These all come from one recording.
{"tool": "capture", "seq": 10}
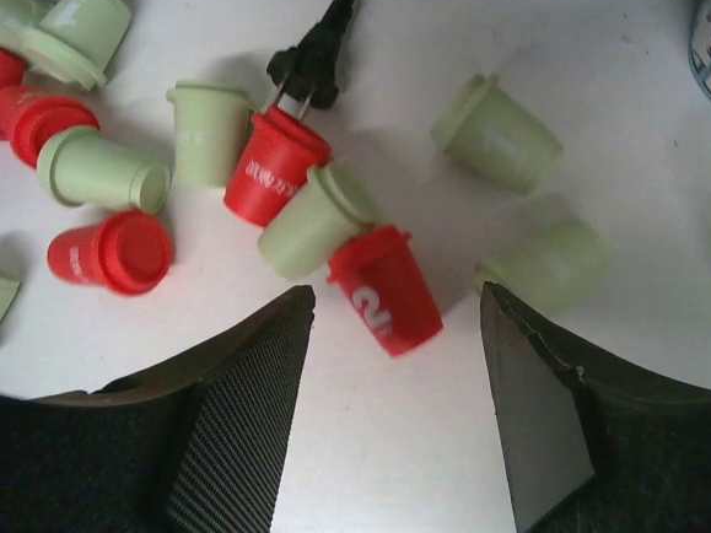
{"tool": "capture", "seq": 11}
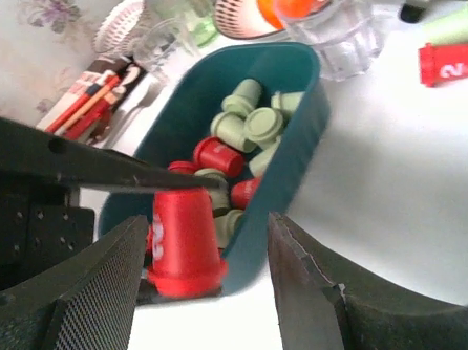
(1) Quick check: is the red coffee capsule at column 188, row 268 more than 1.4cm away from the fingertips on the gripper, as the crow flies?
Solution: Yes.
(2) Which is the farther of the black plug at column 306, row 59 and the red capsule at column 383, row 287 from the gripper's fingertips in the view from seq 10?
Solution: The black plug.
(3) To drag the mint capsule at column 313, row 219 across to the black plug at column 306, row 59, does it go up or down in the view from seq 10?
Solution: Up.
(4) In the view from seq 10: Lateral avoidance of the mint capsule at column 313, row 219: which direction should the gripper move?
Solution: Right.
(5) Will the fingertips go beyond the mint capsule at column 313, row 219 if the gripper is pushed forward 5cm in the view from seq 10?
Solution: Yes.
